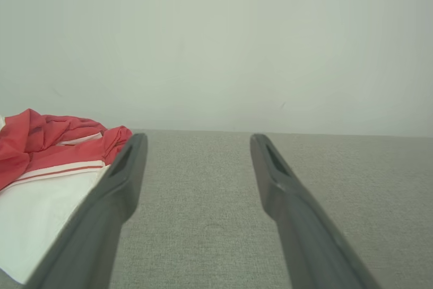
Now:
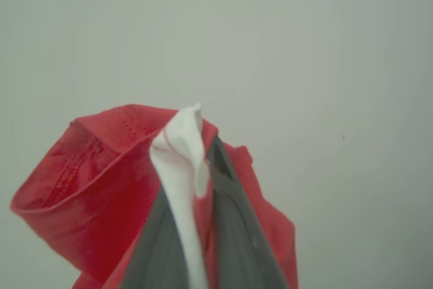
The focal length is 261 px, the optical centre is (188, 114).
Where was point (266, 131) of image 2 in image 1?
out of view
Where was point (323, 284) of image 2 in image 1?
[186, 93]
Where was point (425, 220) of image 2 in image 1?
[260, 61]
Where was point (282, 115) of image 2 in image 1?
out of view
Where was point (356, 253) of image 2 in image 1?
[212, 74]
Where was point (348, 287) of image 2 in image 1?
[202, 98]
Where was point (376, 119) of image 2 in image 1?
out of view
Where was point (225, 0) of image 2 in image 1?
out of view
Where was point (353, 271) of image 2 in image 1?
[207, 87]
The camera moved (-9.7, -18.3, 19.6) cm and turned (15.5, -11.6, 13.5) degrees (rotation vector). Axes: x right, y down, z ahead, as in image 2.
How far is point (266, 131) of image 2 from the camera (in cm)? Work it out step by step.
Match in image 1: out of view, so can't triangulate
Estimated depth ≈ 41.5 cm
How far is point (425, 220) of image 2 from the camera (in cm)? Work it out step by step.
Match in image 1: (260, 61)
Lens distortion: too large to triangulate
Estimated depth ≈ 39.9 cm
